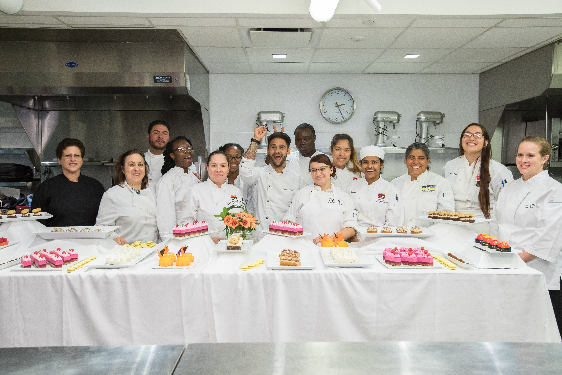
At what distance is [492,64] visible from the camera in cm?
458

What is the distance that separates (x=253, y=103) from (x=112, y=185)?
93.6 inches

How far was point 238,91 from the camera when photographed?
5.00 meters

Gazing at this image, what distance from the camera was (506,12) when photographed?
298 centimetres

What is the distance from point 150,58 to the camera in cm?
366

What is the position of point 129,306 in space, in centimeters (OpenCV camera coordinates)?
(-83, 66, 182)

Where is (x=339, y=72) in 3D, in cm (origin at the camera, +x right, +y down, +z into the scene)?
(88, -172, 496)

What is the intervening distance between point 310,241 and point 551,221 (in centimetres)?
164

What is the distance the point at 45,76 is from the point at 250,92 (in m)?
2.54

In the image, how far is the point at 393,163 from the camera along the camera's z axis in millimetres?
5148

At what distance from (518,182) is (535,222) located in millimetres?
330

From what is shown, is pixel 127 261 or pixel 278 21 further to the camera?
pixel 278 21

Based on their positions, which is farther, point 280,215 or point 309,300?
point 280,215

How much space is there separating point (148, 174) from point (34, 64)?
1.86 meters

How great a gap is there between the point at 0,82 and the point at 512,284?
5019 millimetres

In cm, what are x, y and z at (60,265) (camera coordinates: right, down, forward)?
(-128, 45, 191)

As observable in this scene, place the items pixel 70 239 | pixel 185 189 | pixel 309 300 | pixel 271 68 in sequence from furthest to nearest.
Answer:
pixel 271 68
pixel 185 189
pixel 70 239
pixel 309 300

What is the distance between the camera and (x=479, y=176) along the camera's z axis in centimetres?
299

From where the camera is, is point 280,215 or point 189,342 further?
point 280,215

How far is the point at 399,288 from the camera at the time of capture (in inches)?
73.1

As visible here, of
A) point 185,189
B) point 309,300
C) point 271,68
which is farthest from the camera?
point 271,68

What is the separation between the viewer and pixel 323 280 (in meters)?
1.83

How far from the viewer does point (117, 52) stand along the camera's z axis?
365 cm
